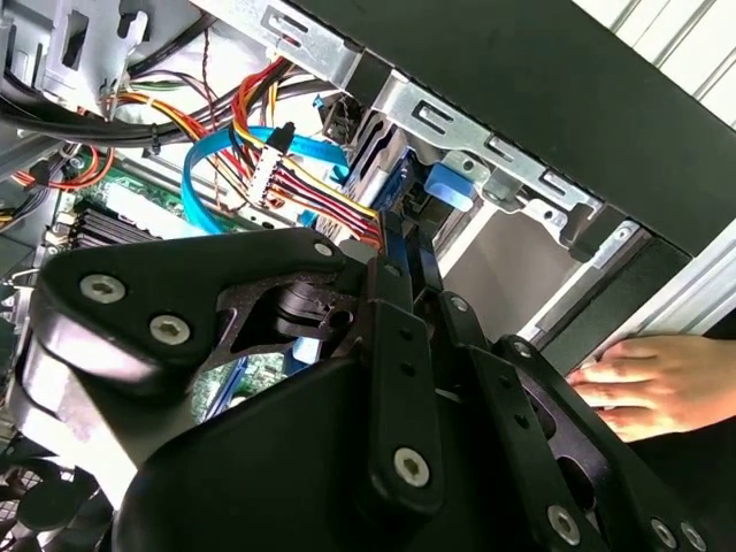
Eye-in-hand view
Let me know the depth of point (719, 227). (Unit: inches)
Approximately 5.9 in

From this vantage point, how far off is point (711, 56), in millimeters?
Approximately 290 mm

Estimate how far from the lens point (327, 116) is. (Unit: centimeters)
Approximately 27.4 cm

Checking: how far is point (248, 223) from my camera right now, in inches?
Approximately 12.8 in

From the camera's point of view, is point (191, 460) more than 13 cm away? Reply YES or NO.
NO

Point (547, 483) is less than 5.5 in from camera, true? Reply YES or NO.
YES

